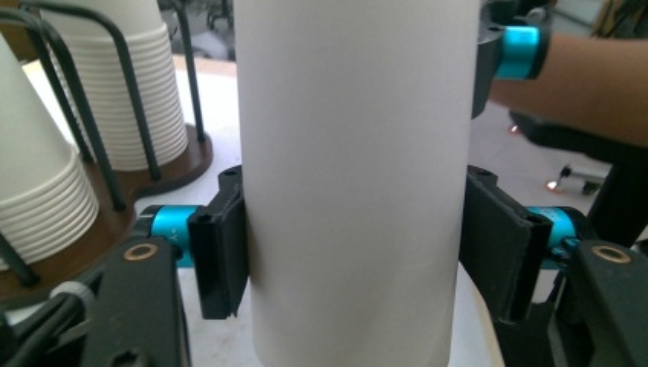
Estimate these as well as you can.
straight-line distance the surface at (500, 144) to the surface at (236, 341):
1878 mm
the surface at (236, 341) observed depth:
177 mm
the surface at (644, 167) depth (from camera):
310 mm
